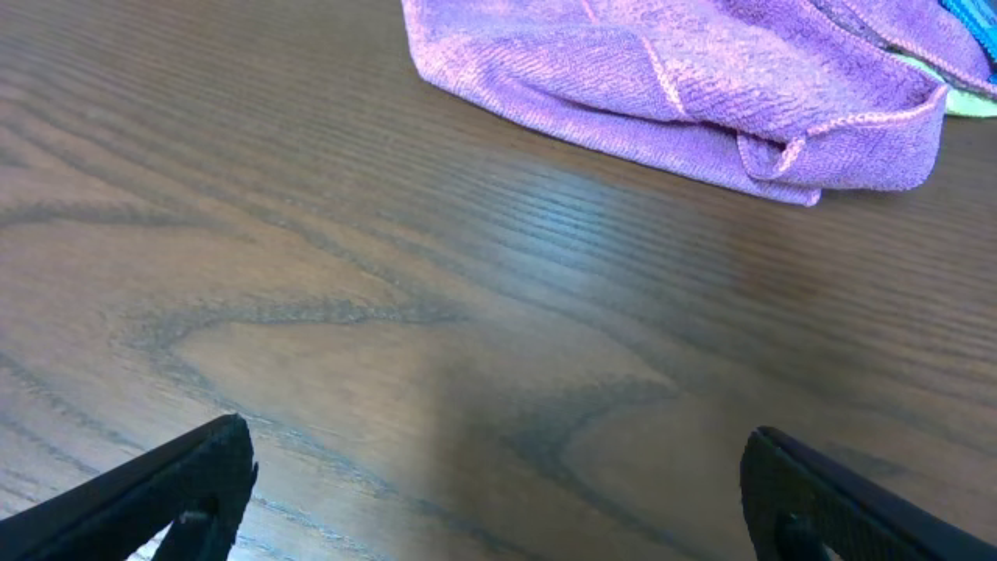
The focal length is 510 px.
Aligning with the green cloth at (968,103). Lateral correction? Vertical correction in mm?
223mm right, then 48mm up
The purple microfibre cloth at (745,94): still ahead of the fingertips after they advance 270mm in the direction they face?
No
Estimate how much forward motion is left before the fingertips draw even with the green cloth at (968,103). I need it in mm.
About 181mm
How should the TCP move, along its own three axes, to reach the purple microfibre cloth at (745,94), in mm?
94mm right, then 55mm up, then 131mm forward
